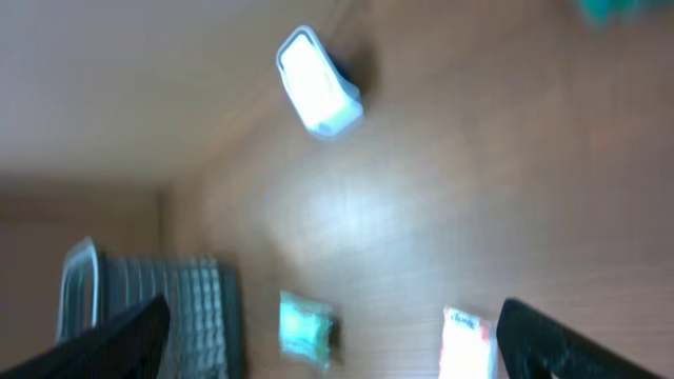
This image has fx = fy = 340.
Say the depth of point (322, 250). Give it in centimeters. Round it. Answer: 59 cm
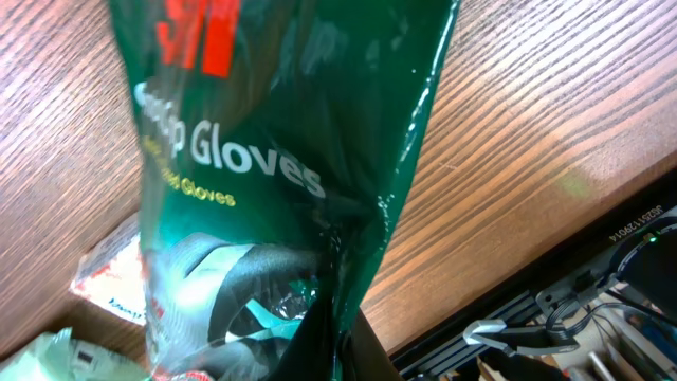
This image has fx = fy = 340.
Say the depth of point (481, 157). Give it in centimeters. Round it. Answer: 23 cm
